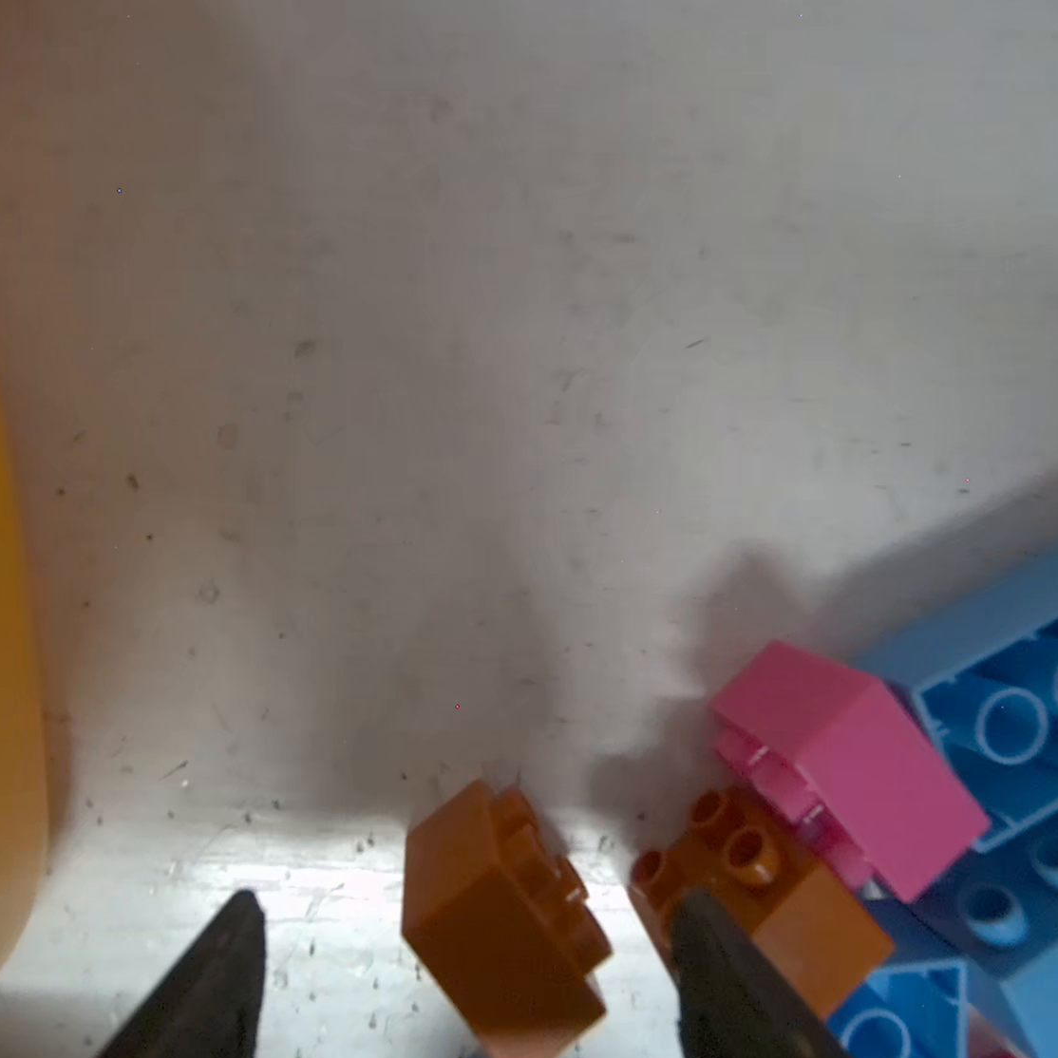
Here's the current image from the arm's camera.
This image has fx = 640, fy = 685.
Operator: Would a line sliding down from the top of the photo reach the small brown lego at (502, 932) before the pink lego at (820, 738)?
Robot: no
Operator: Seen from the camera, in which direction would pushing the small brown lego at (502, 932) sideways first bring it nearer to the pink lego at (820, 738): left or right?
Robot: right
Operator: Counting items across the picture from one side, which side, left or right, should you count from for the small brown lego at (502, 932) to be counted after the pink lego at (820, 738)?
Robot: right
